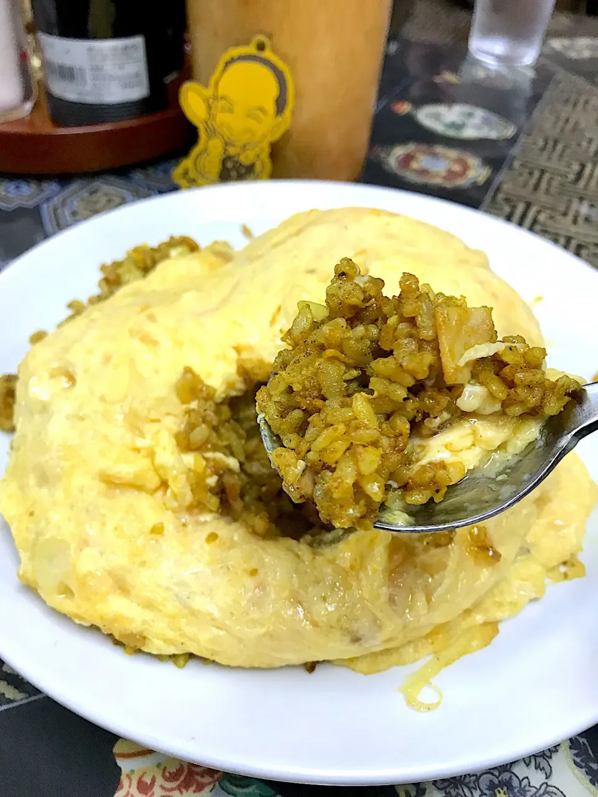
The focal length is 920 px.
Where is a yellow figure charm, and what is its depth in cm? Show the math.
Pixel: (236, 117)
Edge pixels: (204, 184), (270, 45)
Apparent size = sqrt((270 - 204)**2 + (184 - 45)**2) = 154 px
Physical size ~ 6.7 cm
Depth = focal length * physical size / apparent size = 920 * 6.7 / 154 = 40.0 cm
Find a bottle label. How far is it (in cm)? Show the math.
Pixel: (96, 68)
Edge pixels: (43, 62), (147, 76)
Apparent size = sqrt((147 - 43)**2 + (76 - 62)**2) = 105 px
Physical size ~ 4.8 cm
Depth = focal length * physical size / apparent size = 920 * 4.8 / 105 = 42.1 cm
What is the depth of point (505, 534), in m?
0.303
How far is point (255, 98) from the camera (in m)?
0.395
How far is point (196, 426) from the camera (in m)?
0.305
